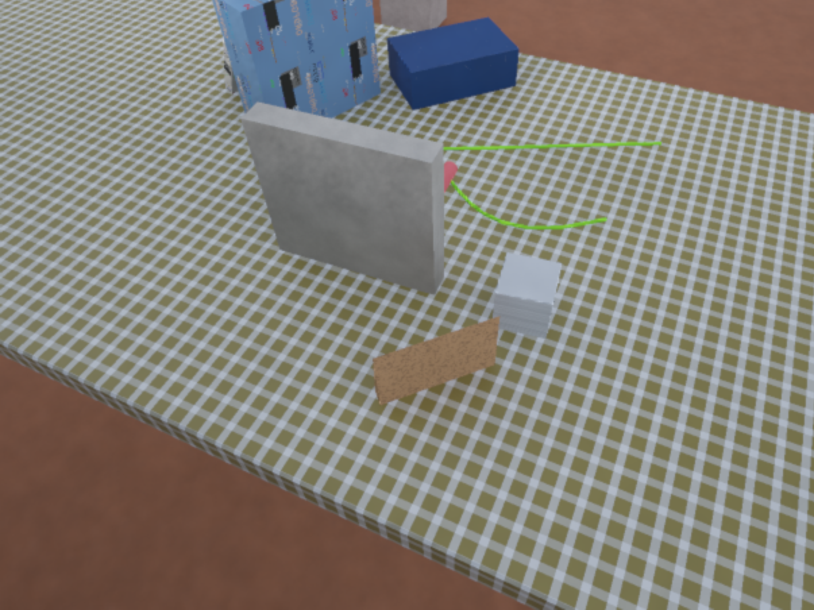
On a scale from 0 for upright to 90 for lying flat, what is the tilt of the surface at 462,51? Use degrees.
90 degrees

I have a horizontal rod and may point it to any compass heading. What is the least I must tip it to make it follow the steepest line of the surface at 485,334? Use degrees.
90 degrees

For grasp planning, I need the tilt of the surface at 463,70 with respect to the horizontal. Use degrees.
90 degrees

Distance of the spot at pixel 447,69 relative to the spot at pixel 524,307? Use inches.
12.2 inches

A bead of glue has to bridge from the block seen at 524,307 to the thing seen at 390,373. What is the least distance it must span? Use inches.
0.9 inches

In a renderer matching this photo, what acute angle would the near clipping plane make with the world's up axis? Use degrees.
51 degrees

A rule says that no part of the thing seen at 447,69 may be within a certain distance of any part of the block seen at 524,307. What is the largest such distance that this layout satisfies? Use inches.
10.2 inches

